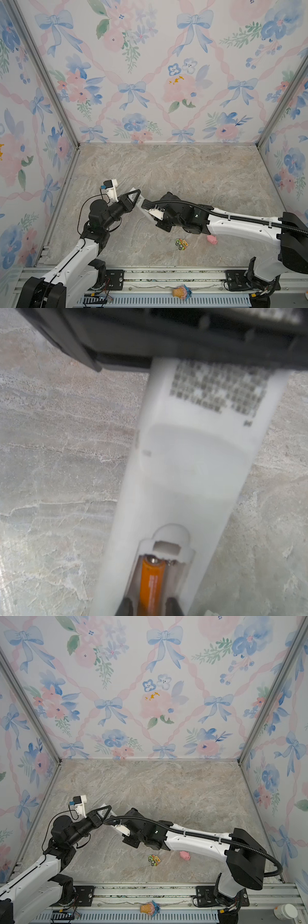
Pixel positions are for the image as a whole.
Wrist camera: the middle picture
In its own frame, the gripper should go toward the battery near <149, 594> by 0.002 metres to the right and 0.009 metres up.
